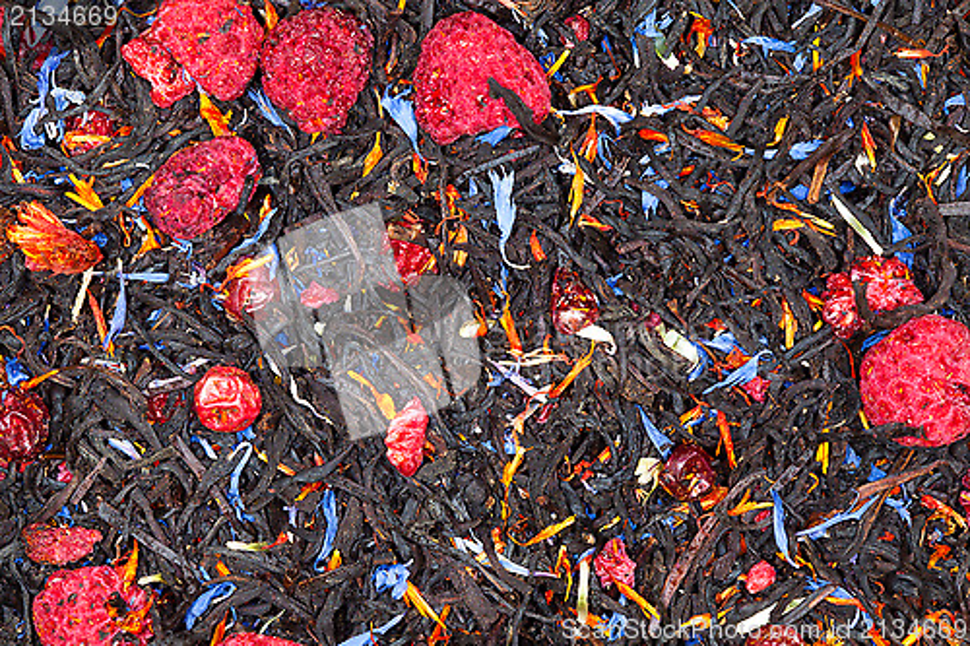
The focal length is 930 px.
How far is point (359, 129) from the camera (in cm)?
12.9
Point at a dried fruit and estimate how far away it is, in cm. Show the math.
Pixel: (470, 76)
Endpoints: (416, 84), (544, 72)
Apparent size = √((544 - 416)² + (84 - 72)²) = 129 px
Actual size ≈ 1.7 cm
Distance from the camera = focal length · actual size / apparent size = 930 · 1.7 / 129 = 12.3 cm
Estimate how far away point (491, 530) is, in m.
0.131
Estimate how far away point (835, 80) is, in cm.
13.0
